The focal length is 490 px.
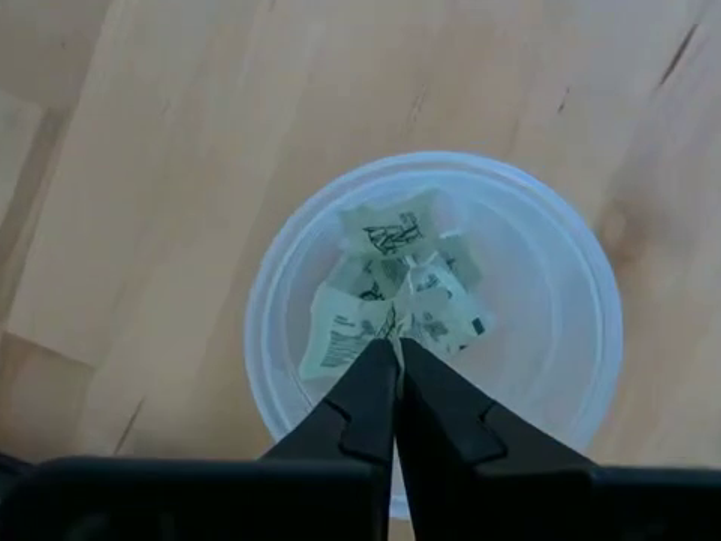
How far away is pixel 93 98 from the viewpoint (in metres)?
0.20

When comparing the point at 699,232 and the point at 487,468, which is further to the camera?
the point at 699,232

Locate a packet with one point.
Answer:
(412, 302)

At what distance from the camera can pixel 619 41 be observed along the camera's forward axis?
21.7 cm

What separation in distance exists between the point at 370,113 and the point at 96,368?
0.17 meters

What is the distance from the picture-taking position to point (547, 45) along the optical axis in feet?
0.70

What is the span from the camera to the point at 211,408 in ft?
0.70

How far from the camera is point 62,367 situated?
20.7cm

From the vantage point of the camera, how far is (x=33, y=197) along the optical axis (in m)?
0.20

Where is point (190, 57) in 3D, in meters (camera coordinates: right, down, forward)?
(-0.073, -0.091, 0.204)

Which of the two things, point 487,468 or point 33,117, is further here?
point 33,117

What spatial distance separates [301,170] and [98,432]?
14.9 cm

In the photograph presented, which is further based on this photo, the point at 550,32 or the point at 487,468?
the point at 550,32

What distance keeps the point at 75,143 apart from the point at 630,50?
0.798 feet

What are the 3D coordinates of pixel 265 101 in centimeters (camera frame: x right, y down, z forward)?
(-4.1, -7.2, 20.7)

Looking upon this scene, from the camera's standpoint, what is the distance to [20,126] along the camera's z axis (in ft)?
0.66

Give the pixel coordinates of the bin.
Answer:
(582, 331)

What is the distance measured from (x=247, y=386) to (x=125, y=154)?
0.377 feet

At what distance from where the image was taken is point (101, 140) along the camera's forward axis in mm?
203
